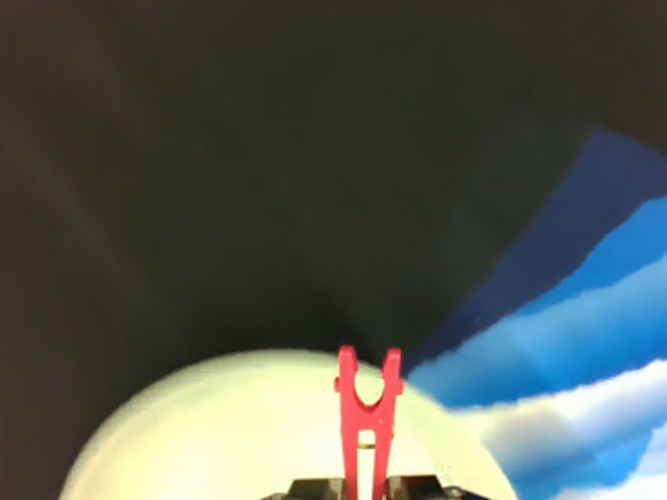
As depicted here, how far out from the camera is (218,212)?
34.3cm

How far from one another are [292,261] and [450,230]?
0.067 m

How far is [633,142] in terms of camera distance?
0.319m

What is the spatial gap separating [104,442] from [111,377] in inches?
1.34

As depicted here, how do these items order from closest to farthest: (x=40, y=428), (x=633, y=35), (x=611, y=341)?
(x=633, y=35)
(x=611, y=341)
(x=40, y=428)

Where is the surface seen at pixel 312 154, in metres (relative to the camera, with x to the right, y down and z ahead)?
(-0.008, -0.039, 0.334)

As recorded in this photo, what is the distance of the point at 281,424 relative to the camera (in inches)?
13.81

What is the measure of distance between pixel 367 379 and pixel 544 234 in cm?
9.3

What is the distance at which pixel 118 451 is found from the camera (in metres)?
0.343

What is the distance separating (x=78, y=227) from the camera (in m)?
0.351

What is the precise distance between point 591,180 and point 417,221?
0.071 m

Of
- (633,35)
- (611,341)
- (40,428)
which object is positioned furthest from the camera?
(40,428)

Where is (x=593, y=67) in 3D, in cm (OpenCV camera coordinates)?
(10.1, -7.0, 31.6)

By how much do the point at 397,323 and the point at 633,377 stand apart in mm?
101

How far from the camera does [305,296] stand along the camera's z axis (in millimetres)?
345

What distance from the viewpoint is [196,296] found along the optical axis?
350mm

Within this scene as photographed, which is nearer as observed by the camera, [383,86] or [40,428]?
[383,86]

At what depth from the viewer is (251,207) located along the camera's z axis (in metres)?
0.341

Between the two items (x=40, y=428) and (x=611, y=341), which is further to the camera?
(x=40, y=428)

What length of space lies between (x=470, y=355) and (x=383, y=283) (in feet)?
0.157

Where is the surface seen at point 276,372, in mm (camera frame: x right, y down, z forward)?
(-23, 50, 333)

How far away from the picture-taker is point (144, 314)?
13.94 inches

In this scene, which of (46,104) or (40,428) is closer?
(46,104)
